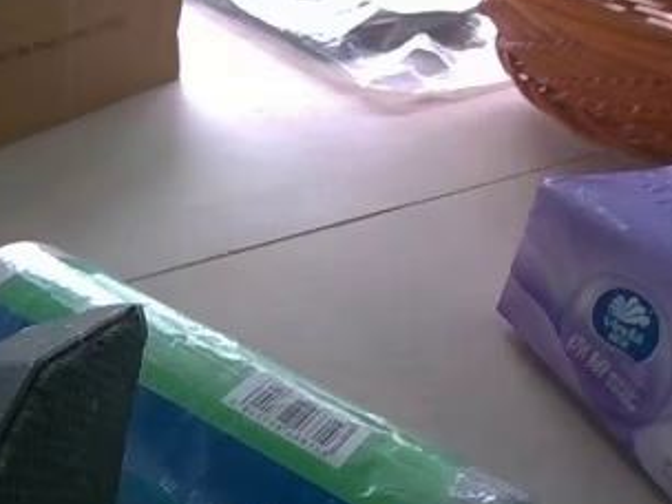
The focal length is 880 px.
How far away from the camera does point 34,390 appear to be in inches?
2.88

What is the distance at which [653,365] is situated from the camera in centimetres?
22.2

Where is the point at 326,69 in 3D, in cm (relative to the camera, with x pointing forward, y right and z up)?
(47.6, -0.5, 9.8)

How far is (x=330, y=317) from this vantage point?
27.6cm

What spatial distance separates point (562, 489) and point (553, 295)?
0.194ft

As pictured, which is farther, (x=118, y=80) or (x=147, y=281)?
(x=118, y=80)

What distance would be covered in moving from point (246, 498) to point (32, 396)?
94 mm

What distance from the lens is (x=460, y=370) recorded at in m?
0.261

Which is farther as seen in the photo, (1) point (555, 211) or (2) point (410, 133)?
(2) point (410, 133)

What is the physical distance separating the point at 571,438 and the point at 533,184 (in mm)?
169

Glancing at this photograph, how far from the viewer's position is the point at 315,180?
36.2 cm

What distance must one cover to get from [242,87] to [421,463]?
1.013ft

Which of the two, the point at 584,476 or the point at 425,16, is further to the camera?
the point at 425,16

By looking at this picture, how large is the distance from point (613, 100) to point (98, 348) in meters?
0.363

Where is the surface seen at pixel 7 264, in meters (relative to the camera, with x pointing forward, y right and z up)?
(0.205, -0.076, -0.003)

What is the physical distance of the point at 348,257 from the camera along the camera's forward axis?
1.016 ft

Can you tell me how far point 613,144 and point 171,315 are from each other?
0.289m

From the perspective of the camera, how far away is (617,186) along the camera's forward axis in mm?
253

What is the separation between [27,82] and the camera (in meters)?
0.342

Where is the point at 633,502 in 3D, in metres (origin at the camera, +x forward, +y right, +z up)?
(0.221, 0.077, -0.065)

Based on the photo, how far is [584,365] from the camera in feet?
0.804
